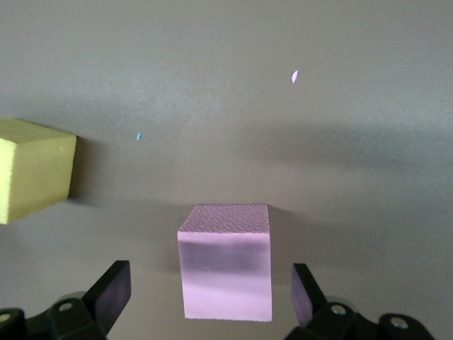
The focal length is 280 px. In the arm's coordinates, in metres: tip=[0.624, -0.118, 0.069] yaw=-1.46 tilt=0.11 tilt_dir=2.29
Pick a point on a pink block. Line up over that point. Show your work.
Pink block: at (224, 239)
Going straight down, the gripper lands at: (215, 264)
Gap right in the picture ≈ 0.006 m
Gap up in the picture ≈ 0.017 m
Picture right, in the arm's axes = (cos(yaw), sin(yaw)) = (cos(-1.46), sin(-1.46)) = (0.111, -0.994)
Picture up, in the arm's axes = (-sin(yaw), cos(yaw)) = (0.994, 0.111)
Move = gap right * picture right + gap up * picture up = 0.006 * (0.111, -0.994) + 0.017 * (0.994, 0.111) = (0.018, -0.004) m
New position = tip + move = (0.624, -0.118) + (0.018, -0.004) = (0.642, -0.122) m
Length of the move = sqrt(0.018^2 + (-0.004)^2) = 0.018 m
Lined up before the move (within 0.02 m)? 0.018 < 0.02, so yes
